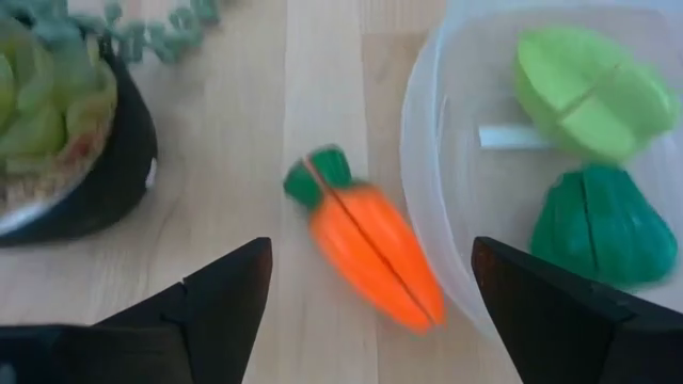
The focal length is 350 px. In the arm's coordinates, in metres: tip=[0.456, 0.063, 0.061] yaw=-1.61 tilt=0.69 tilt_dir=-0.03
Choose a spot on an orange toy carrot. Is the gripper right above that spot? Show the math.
Orange toy carrot: at (361, 233)
Where the gripper would land: (370, 269)
Error right in the picture ~ -0.004 m
Error up in the picture ~ 0.014 m
Picture right, in the arm's axes = (cos(yaw), sin(yaw)) = (cos(-1.61), sin(-1.61)) = (-0.039, -0.999)
Picture up, in the arm's axes = (-sin(yaw), cos(yaw)) = (0.999, -0.039)
Move = error right * picture right + error up * picture up = -0.004 * (-0.039, -0.999) + 0.014 * (0.999, -0.039) = (0.014, 0.003) m
New position = tip + move = (0.456, 0.063) + (0.014, 0.003) = (0.470, 0.066) m
Length of the move = sqrt(0.014**2 + 0.003**2) = 0.014 m
Lined up (within 0.02 m)? 0.014 < 0.02, so yes
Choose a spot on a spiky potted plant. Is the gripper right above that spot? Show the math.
Spiky potted plant: at (77, 127)
Where the gripper would land: (370, 269)
Error right in the picture ~ -0.105 m
Error up in the picture ~ 0.045 m
Picture right, in the arm's axes = (cos(yaw), sin(yaw)) = (cos(-1.61), sin(-1.61)) = (-0.039, -0.999)
Picture up, in the arm's axes = (-sin(yaw), cos(yaw)) = (0.999, -0.039)
Move = error right * picture right + error up * picture up = -0.105 * (-0.039, -0.999) + 0.045 * (0.999, -0.039) = (0.049, 0.103) m
New position = tip + move = (0.456, 0.063) + (0.049, 0.103) = (0.505, 0.166) m
Length of the move = sqrt(0.049**2 + 0.103**2) = 0.114 m
Lined up (within 0.02 m)? 0.114 >= 0.02, so no
